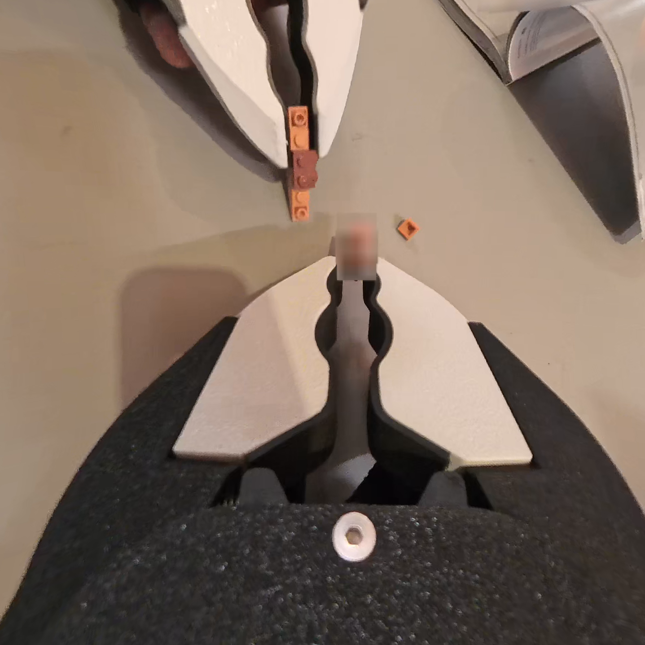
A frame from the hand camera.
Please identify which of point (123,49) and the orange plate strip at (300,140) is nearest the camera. orange plate strip at (300,140)
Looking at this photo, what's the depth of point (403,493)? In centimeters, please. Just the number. 15.5
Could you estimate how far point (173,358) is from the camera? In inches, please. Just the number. 6.0
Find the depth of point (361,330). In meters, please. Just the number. 0.164
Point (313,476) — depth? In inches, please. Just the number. 6.0
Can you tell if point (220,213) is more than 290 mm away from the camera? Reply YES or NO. NO
